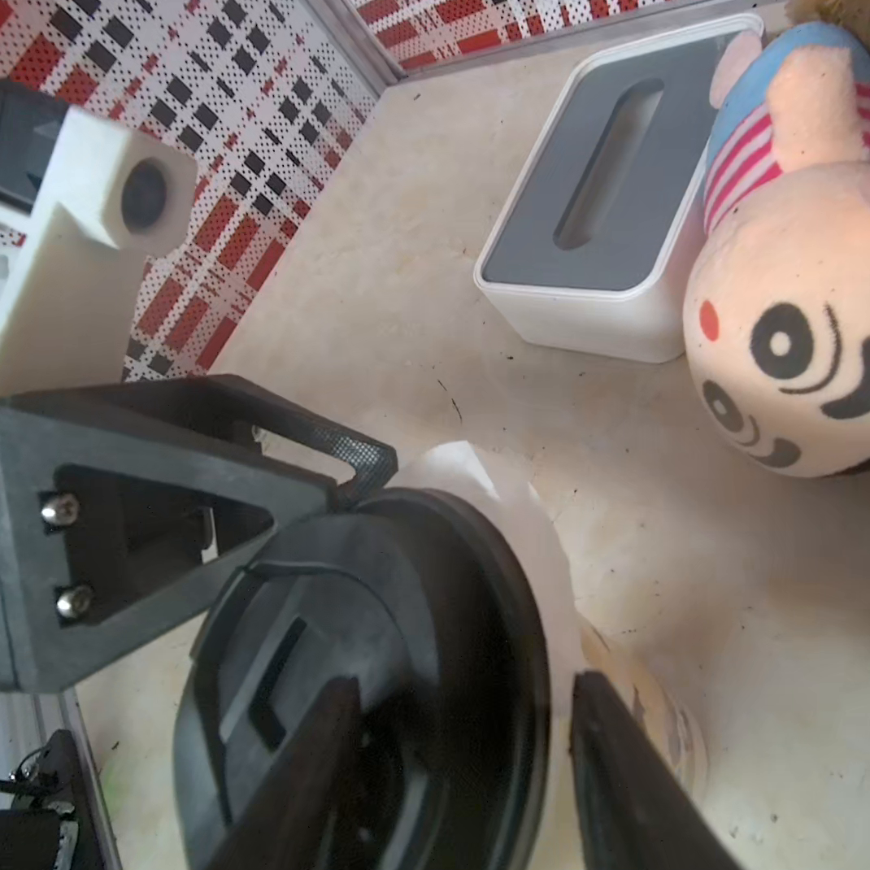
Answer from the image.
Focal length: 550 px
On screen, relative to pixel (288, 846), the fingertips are higher.
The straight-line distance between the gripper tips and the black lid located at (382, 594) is 25 mm.
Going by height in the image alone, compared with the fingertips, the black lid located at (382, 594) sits higher.
